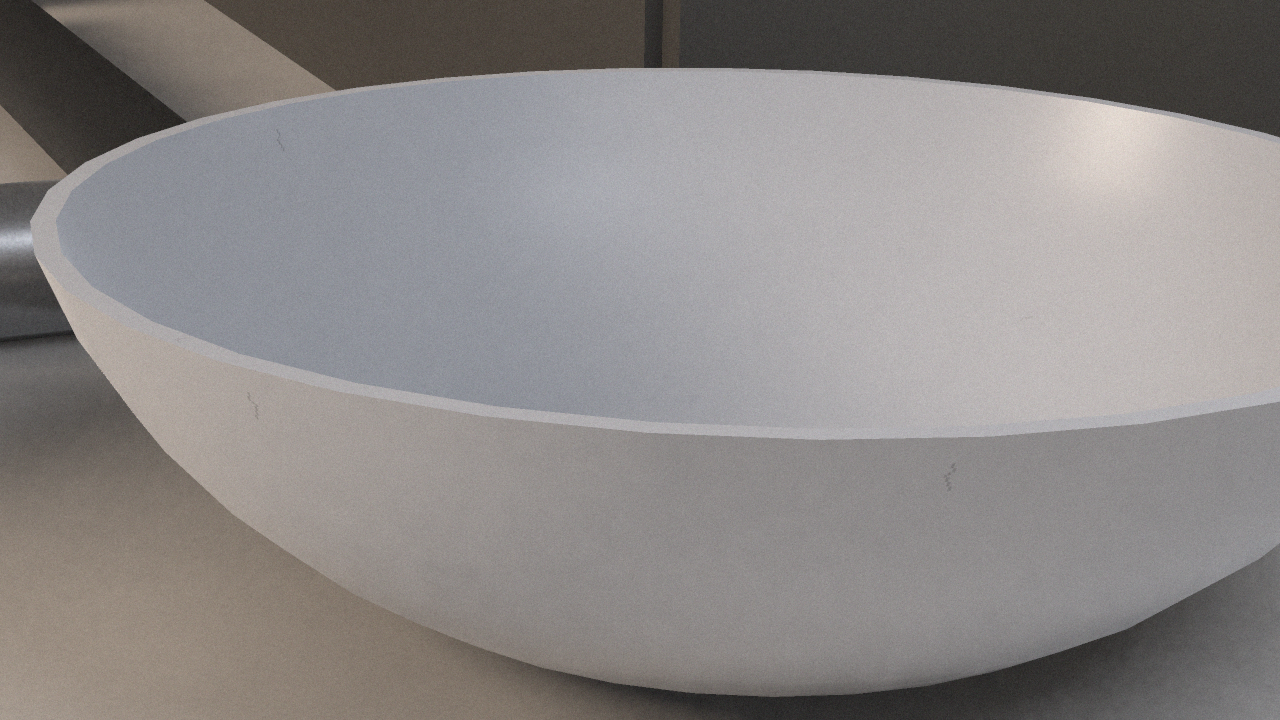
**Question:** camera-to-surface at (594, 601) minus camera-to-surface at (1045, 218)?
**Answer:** About -12.8 cm

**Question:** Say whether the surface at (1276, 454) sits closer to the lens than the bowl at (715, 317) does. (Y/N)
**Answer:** Y

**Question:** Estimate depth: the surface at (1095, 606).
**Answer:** About 23.9 cm

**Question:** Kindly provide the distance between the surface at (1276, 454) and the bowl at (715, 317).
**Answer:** About 14.7 cm

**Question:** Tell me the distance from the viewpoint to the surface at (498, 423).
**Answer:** About 21.3 cm

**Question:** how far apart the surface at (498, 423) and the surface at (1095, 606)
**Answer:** About 6.9 cm

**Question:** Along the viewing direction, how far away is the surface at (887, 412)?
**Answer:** About 34.9 cm

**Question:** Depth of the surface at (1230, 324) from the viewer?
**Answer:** About 32.6 cm

